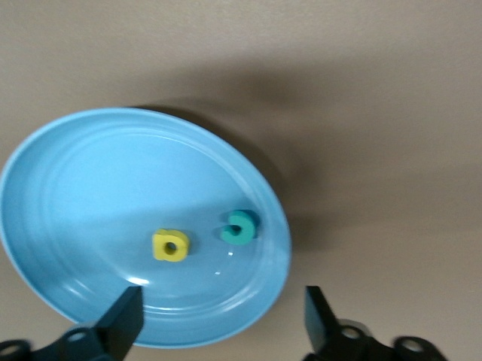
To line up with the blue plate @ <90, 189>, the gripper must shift left.
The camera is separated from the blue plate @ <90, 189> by 0.202 m.
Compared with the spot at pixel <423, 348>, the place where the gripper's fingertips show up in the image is higher.
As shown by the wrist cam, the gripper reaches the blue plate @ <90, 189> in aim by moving up.
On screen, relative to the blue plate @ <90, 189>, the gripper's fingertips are lower.
